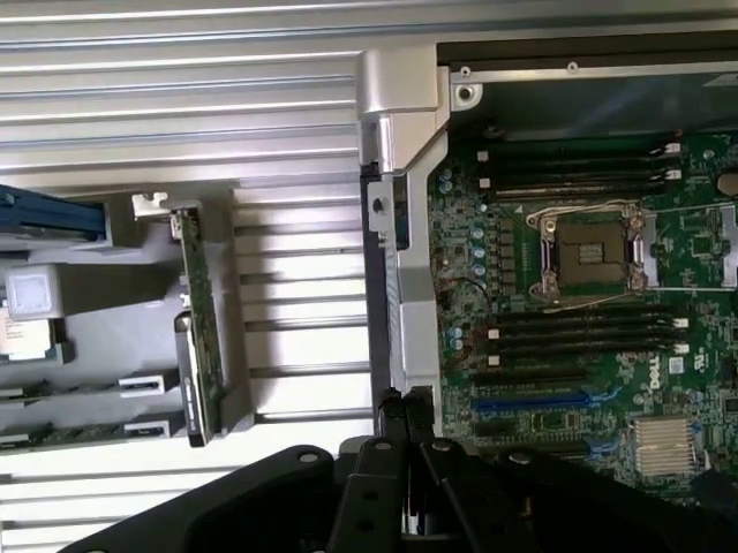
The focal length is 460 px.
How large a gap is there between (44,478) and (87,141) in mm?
288

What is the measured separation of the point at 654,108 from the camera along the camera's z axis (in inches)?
11.36

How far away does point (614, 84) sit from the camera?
229 millimetres

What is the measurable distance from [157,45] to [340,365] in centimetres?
30.7

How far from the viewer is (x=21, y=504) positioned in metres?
0.38

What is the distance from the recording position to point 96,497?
38.1 cm

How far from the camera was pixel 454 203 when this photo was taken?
360 mm

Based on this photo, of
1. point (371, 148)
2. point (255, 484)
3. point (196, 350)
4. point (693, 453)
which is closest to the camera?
point (255, 484)

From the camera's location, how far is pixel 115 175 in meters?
0.38

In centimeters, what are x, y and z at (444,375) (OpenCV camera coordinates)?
(6.1, 7.5, 36.5)

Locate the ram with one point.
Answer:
(69, 437)

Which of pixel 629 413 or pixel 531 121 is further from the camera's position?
pixel 629 413

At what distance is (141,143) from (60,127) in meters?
0.07

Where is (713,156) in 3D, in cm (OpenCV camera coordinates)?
(27.6, -10.1, 35.9)

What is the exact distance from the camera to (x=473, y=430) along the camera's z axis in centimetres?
36.5

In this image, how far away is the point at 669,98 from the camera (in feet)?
0.87

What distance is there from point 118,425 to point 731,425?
19.71 inches

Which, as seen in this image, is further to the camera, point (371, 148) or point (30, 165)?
point (30, 165)
